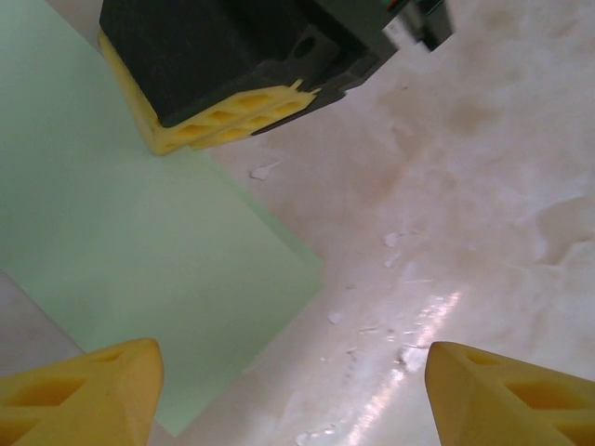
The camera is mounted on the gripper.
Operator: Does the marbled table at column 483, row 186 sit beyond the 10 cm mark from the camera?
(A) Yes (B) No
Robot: (A) Yes
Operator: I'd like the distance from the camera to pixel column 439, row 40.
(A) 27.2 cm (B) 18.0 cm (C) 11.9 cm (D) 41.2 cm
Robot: (C) 11.9 cm
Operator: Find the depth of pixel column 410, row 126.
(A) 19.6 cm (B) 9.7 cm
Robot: (A) 19.6 cm
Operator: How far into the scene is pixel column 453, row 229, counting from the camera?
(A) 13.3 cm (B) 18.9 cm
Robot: (B) 18.9 cm
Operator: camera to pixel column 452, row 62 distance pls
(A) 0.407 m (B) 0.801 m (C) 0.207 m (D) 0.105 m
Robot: (C) 0.207 m
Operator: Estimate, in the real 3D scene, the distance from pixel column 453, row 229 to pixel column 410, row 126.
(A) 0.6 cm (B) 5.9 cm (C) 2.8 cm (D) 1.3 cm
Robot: (B) 5.9 cm
